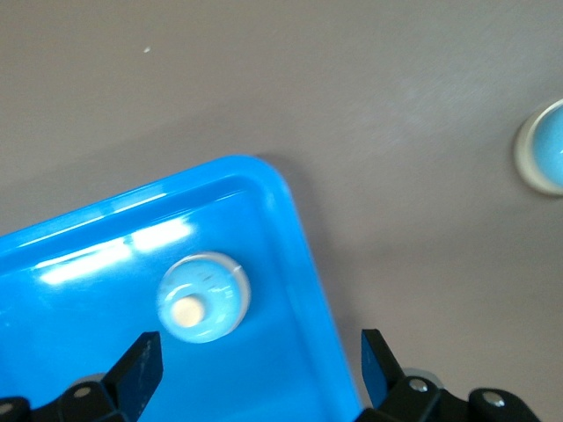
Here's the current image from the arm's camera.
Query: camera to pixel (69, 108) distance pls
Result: around 0.26 metres
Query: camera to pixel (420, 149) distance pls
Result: around 0.24 metres
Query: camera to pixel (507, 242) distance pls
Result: around 0.24 metres
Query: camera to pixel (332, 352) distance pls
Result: around 0.22 metres
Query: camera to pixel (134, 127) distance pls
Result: around 0.26 metres
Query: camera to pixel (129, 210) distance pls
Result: around 0.23 metres
